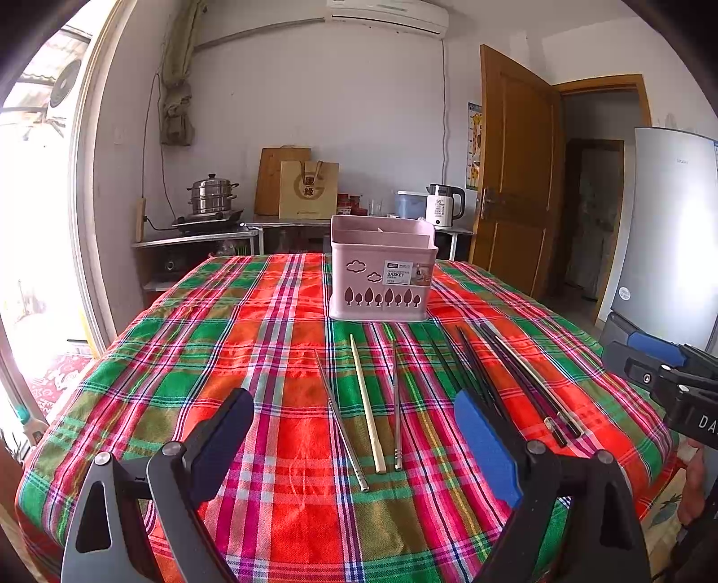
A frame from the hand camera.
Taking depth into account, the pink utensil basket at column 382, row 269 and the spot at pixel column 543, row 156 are 178 cm apart.
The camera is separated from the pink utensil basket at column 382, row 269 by 37 cm.
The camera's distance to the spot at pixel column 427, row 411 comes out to 23 cm.
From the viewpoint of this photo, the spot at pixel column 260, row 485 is 15 cm away.
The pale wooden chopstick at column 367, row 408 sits 23 cm from the camera.
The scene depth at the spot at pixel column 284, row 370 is 28 cm.
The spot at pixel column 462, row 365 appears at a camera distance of 30 cm.
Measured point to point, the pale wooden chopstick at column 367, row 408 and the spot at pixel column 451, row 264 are 60 cm apart.
